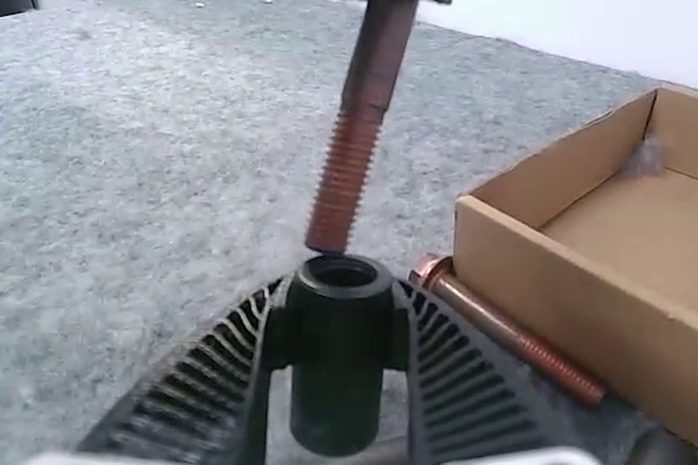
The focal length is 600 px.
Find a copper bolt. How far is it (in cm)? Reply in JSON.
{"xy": [431, 274], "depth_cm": 21.5}
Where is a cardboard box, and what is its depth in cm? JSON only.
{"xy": [644, 238], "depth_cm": 25.5}
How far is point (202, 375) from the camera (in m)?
0.093
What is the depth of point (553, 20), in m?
0.478
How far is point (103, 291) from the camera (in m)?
0.222
